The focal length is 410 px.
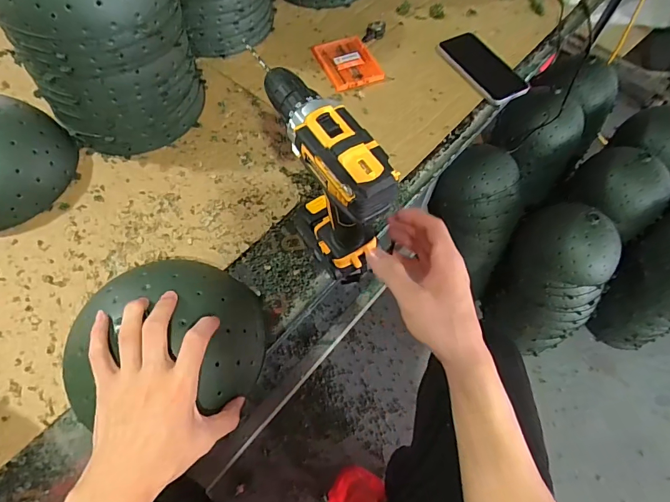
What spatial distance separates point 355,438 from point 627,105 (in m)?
2.395

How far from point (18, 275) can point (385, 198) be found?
1.553 ft

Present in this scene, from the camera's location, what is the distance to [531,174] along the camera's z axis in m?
1.182

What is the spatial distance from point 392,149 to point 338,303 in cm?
73.8

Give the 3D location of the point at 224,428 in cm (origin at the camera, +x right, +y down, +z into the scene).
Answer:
(-10.4, 16.7, 38.9)

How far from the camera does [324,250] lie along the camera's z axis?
1.632 feet

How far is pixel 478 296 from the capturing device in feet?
4.335

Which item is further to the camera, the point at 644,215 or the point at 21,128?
the point at 644,215

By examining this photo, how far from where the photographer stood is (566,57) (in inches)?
51.83

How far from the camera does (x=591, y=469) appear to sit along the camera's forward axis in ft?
3.581

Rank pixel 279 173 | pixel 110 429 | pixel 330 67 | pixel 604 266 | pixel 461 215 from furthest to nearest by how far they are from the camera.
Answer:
pixel 461 215, pixel 604 266, pixel 330 67, pixel 279 173, pixel 110 429

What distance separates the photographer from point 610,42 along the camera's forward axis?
73.86 inches

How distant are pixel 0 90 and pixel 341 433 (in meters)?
1.053

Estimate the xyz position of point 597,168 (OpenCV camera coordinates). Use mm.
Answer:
(754, -238, 1182)

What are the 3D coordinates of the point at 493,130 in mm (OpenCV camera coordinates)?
(476, -364, 1239)

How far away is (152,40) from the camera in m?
0.506

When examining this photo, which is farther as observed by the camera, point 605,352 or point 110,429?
point 605,352

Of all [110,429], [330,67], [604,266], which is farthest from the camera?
[604,266]

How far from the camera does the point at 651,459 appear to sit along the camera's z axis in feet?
3.537

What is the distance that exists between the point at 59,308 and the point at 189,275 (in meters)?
0.196

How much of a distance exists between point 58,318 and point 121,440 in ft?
0.784

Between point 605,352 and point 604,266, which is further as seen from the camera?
point 605,352

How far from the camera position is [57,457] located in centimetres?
42.3
